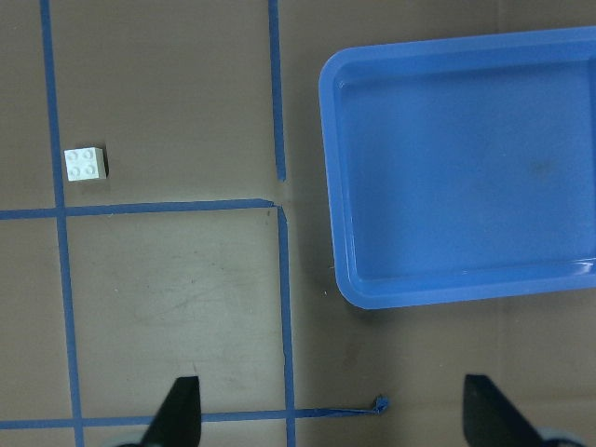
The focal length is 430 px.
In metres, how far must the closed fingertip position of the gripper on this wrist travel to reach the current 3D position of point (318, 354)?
0.34

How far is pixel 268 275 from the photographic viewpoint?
478mm

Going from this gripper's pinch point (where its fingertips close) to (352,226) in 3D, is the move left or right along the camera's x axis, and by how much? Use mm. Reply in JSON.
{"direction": "right", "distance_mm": 44}

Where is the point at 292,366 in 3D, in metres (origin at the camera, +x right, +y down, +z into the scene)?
(-0.008, 0.159, 0.486)

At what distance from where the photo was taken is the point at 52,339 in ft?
1.58

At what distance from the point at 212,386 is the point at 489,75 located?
0.46 m

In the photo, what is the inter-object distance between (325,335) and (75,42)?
1.363ft

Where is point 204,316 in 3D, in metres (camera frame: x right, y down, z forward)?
(-0.107, 0.101, 0.480)

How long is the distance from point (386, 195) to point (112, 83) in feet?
1.04

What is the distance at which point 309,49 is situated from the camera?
460mm

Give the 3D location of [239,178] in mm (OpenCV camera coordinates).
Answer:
(-66, -51, 470)

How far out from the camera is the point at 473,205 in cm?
47.2

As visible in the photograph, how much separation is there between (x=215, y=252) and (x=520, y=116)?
36.2 centimetres

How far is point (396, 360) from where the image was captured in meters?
0.49

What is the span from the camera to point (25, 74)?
45.9 centimetres

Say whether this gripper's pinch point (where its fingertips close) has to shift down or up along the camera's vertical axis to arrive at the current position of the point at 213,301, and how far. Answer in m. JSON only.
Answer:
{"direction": "down", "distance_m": 0.027}

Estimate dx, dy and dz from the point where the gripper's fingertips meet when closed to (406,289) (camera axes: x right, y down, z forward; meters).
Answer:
(0.101, 0.011, 0.300)

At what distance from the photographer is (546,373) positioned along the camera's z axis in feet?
1.60

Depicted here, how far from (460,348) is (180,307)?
1.039 ft

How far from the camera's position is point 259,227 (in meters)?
0.47

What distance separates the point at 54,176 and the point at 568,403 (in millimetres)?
629

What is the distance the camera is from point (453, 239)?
1.557ft
